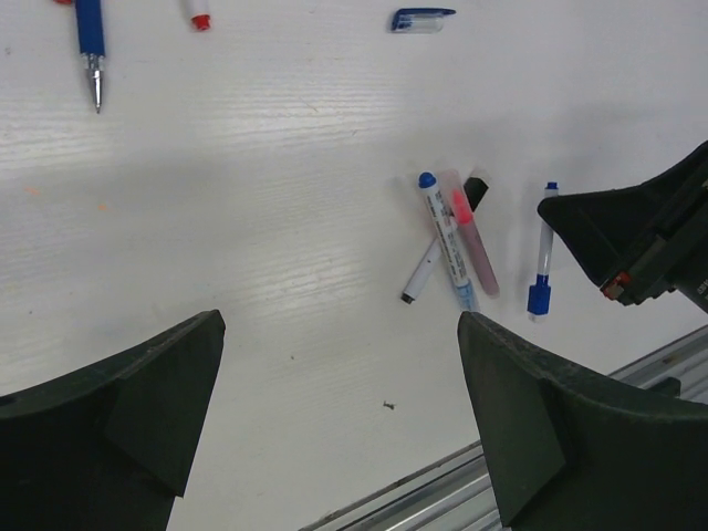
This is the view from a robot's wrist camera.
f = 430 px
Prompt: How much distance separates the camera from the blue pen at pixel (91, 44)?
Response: 19.5 centimeters

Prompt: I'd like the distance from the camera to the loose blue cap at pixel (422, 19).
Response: 27.4 centimeters

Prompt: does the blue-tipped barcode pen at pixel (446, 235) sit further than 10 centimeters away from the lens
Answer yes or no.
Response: yes

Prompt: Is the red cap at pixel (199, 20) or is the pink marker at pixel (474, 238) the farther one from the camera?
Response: the pink marker

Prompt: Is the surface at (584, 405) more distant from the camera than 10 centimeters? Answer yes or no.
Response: no

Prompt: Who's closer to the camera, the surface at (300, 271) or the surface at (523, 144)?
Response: the surface at (300, 271)

